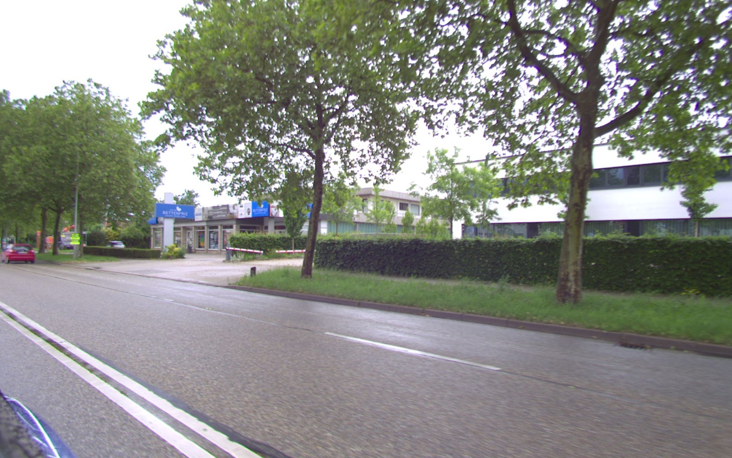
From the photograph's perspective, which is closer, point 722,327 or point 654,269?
point 722,327

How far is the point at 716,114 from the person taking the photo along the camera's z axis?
11610 mm

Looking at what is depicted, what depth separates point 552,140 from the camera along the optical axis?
12763mm

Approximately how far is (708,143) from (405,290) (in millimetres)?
9074

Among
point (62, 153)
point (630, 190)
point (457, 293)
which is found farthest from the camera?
point (62, 153)

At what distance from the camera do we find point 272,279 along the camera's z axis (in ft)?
48.4

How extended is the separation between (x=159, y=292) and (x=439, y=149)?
47.6ft

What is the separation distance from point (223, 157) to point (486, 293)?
10780 mm

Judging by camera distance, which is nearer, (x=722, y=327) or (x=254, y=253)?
(x=722, y=327)

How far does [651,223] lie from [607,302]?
64.8ft

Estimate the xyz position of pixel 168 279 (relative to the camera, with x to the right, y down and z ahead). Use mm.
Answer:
(-9021, 2242, 18201)

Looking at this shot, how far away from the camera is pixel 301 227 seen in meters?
31.4

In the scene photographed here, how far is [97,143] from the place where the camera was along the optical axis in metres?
33.7

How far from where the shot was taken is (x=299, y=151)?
15718mm

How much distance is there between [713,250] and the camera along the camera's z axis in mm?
11022

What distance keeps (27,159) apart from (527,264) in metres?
35.2

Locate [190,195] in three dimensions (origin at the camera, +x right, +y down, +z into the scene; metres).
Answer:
(-26.68, -4.98, 60.67)

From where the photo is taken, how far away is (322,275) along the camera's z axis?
53.2 ft

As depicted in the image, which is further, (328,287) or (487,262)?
(487,262)

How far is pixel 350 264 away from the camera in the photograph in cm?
1919

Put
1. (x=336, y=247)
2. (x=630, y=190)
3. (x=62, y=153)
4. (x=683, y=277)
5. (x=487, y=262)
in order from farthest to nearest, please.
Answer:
(x=62, y=153)
(x=630, y=190)
(x=336, y=247)
(x=487, y=262)
(x=683, y=277)

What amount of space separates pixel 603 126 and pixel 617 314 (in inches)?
159

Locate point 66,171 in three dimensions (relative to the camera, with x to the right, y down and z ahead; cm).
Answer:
(-2360, -437, 3139)
